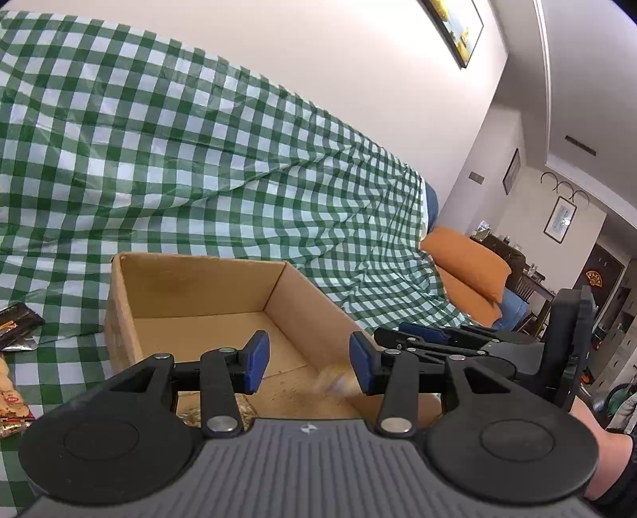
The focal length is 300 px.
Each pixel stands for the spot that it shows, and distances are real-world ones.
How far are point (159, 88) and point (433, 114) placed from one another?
4.407 ft

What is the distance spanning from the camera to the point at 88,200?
39.7 centimetres

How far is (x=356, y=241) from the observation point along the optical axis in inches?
38.46

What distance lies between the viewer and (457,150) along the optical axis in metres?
1.692

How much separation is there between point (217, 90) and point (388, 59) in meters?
0.761

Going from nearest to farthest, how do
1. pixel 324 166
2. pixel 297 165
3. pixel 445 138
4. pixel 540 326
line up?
pixel 297 165 → pixel 324 166 → pixel 445 138 → pixel 540 326

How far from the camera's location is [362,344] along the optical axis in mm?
116

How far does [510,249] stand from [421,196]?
1907 mm

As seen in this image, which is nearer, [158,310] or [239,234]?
[158,310]

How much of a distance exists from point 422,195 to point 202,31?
3.848ft

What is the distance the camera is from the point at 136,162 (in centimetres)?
46.1

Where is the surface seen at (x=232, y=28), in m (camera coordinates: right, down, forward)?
(-0.192, -0.586, 0.536)

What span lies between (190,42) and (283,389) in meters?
0.729

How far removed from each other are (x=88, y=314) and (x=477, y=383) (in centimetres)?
44.8

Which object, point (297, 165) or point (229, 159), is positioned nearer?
point (229, 159)

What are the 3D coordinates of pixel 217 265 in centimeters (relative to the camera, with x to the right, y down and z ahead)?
(-12.9, -0.1, 40.0)

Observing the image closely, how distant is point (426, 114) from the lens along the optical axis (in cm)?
125.9

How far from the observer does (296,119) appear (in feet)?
2.294

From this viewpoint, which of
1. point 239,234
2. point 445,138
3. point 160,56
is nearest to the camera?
point 160,56

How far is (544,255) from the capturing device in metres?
3.067

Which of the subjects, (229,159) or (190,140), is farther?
(229,159)

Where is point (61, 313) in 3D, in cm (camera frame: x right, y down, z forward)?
(-34.6, 6.6, 30.0)

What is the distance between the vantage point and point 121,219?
0.457 meters
